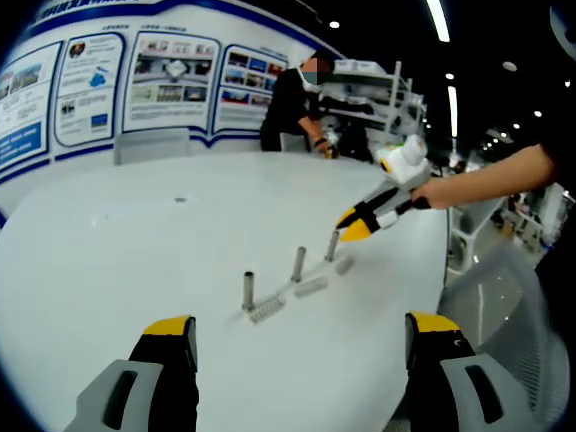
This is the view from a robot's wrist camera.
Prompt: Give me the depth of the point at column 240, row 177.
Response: 76.2 cm

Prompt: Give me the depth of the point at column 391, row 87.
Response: 215.6 cm

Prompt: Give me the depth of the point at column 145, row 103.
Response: 148.2 cm

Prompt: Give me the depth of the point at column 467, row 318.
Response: 21.1 cm

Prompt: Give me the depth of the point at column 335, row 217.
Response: 55.7 cm

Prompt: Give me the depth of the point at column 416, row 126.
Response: 267.7 cm

